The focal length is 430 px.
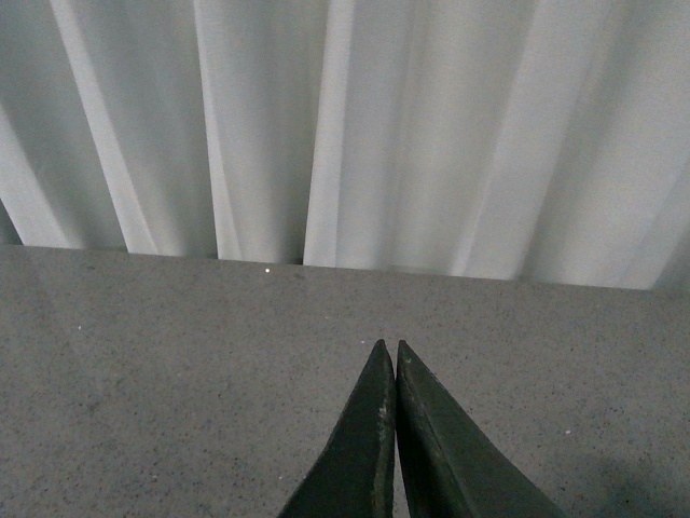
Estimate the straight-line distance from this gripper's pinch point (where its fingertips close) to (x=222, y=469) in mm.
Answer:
305

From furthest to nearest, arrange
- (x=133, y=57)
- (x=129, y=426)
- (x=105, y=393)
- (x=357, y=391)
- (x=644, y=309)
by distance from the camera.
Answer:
(x=644, y=309) → (x=133, y=57) → (x=105, y=393) → (x=129, y=426) → (x=357, y=391)

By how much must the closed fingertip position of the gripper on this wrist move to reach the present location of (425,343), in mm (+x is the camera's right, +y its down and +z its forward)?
(81, 65, 376)

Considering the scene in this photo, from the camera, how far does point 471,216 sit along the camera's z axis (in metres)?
0.53

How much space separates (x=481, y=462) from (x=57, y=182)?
0.65m

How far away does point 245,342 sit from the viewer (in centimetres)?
47.0

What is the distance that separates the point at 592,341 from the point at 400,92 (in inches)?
13.87

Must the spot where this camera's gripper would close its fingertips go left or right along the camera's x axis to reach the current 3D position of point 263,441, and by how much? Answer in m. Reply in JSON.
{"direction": "left", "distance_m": 0.079}

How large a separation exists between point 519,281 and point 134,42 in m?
0.54

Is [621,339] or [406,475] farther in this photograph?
[621,339]

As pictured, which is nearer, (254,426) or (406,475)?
(406,475)

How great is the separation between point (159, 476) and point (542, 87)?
49.8 centimetres

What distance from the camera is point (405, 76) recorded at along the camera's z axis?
448 millimetres

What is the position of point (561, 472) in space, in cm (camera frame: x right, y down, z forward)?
(18.1, 17.2, 35.5)

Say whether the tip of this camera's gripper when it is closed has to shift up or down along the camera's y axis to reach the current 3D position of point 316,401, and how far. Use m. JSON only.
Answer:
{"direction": "down", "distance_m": 0.108}

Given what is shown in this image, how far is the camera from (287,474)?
13.65 inches

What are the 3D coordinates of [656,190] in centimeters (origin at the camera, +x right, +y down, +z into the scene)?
(34.5, -8.3, 47.2)

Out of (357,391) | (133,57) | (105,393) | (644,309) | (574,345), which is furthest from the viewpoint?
(644,309)

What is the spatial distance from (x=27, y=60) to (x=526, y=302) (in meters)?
0.65

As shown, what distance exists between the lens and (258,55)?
438 millimetres

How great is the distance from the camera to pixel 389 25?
0.41 m

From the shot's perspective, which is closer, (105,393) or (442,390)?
(442,390)

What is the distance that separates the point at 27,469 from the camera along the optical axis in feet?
1.12

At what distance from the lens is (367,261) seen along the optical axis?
0.59 metres

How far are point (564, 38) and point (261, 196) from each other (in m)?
0.36

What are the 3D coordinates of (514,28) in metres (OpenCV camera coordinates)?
(0.164, -0.228, 0.412)

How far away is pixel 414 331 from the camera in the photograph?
1.617ft
